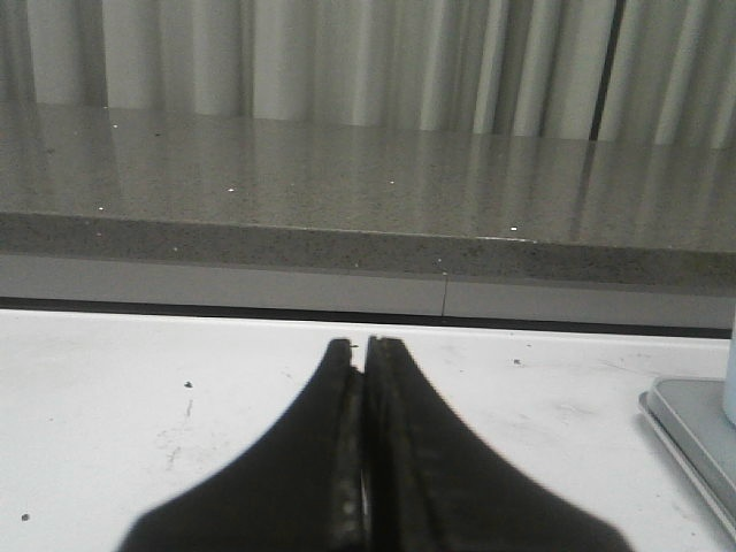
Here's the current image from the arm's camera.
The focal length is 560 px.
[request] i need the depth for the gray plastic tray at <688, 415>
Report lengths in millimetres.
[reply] Approximately 384 mm.
